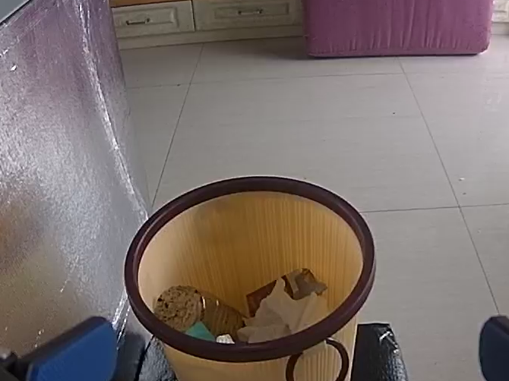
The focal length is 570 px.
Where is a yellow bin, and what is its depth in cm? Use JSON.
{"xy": [224, 238], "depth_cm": 67.4}
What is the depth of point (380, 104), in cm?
186.9
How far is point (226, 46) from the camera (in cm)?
231.4
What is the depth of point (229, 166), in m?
1.602
